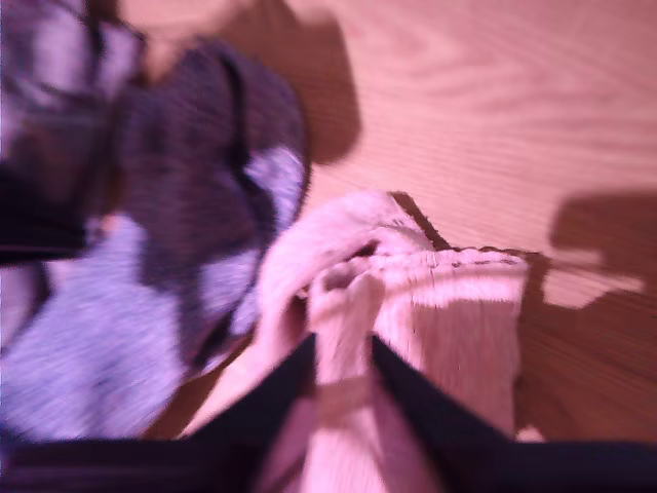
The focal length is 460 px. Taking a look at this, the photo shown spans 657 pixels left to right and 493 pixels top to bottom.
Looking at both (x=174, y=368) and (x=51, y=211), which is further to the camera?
(x=174, y=368)

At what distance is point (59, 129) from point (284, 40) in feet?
0.44

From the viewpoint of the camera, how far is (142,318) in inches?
9.10

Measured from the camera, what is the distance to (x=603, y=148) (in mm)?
213

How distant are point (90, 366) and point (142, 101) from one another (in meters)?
0.13

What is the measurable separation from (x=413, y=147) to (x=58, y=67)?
222 mm

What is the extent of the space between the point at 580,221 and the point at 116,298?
22.5 cm

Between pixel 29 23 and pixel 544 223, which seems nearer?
pixel 544 223

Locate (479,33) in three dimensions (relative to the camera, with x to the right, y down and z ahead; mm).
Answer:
(72, -108, 234)

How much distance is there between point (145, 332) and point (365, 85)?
168mm

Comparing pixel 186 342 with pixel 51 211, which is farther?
pixel 186 342

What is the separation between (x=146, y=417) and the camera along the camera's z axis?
21.7 cm

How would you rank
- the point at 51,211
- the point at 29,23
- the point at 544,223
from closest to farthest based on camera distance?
the point at 51,211 < the point at 544,223 < the point at 29,23

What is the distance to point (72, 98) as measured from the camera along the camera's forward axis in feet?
0.90

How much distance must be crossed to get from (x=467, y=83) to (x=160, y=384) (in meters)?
0.21

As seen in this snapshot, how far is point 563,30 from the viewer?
22.4cm

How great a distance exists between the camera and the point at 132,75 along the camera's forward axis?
27.8cm

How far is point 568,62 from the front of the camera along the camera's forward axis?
222 mm

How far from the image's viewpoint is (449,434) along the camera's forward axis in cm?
7.9

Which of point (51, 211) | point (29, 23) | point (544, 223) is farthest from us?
point (29, 23)

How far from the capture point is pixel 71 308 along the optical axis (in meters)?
0.24

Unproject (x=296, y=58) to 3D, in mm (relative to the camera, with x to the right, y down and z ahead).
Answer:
(-22, -105, 257)

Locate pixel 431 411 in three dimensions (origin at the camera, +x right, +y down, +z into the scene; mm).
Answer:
(18, 30, 87)
